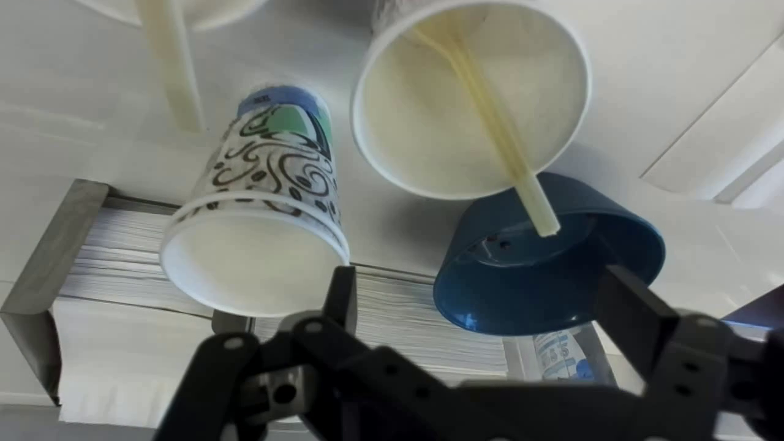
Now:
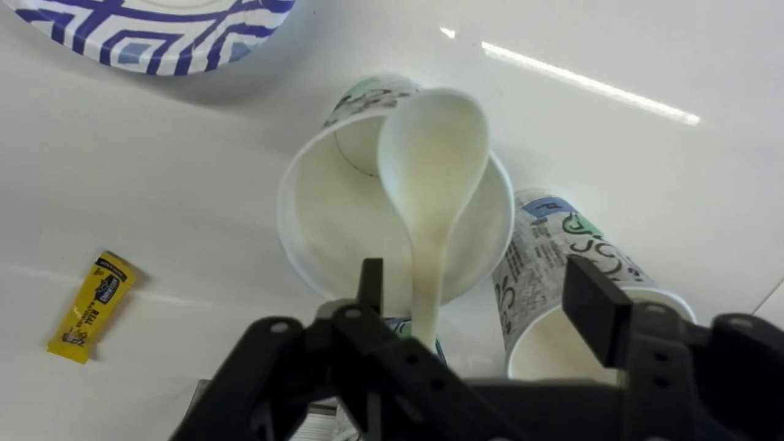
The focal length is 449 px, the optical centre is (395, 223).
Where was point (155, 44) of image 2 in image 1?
out of view
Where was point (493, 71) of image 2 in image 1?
out of view
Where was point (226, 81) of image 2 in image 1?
out of view
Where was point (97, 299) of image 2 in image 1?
out of view
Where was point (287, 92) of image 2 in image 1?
out of view
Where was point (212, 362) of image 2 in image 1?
[84, 158]
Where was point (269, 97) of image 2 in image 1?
out of view
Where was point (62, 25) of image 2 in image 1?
out of view
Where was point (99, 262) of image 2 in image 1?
out of view
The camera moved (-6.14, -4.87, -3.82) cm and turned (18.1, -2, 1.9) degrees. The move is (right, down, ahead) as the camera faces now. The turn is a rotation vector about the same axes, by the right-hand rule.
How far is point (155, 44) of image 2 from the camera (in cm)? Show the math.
Same point in image 1: out of view, so can't triangulate
Depth ≈ 20.4 cm
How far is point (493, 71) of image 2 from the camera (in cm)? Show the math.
Same point in image 1: out of view, so can't triangulate
Depth ≈ 24.8 cm
